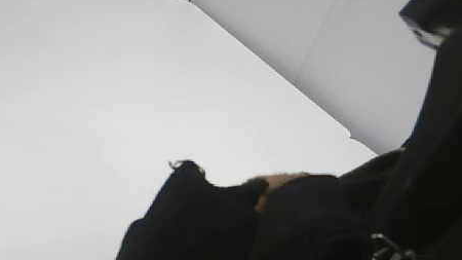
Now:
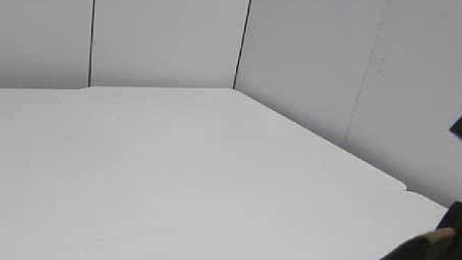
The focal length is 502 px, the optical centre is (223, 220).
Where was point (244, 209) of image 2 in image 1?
[184, 124]
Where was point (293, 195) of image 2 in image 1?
[237, 120]
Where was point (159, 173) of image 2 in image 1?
[91, 67]
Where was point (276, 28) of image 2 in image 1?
out of view
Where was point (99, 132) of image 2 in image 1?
[24, 7]
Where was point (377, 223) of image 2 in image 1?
[319, 164]
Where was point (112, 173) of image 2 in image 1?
[34, 55]
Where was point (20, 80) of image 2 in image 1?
out of view
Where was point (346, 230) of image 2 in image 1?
[288, 165]
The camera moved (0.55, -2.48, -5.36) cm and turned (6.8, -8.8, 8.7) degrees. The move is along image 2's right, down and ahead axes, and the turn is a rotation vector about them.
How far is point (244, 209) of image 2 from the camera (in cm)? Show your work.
Same point in image 1: (184, 124)
Lens distortion: small
Corrected for the turn = (184, 124) rotated by (-6.8, 8.8, -8.7) degrees = (252, 186)
Shift in y = 186 - 209 = -23 px
Pixels from centre = 186 - 220 = -34 px
Depth = (focal length * move down - pixels from centre * move ahead) / shift = (502 * (-2.48) - (-34) * (-5.36)) / (-23) = (-1244.96 - 182.24) / (-23) = -1427.2 / (-23) = 62.1 cm
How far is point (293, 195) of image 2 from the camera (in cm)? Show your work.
Same point in image 1: (237, 120)
Lens distortion: small
Corrected for the turn = (237, 120) rotated by (-6.8, 8.8, -8.7) degrees = (303, 173)
Shift in y = 173 - 195 = -22 px
Pixels from centre = 173 - 220 = -47 px
Depth = (focal length * move down - pixels from centre * move ahead) / shift = (502 * (-2.48) - (-47) * (-5.36)) / (-22) = (-1244.96 - 251.92) / (-22) = -1496.88 / (-22) = 68.0 cm
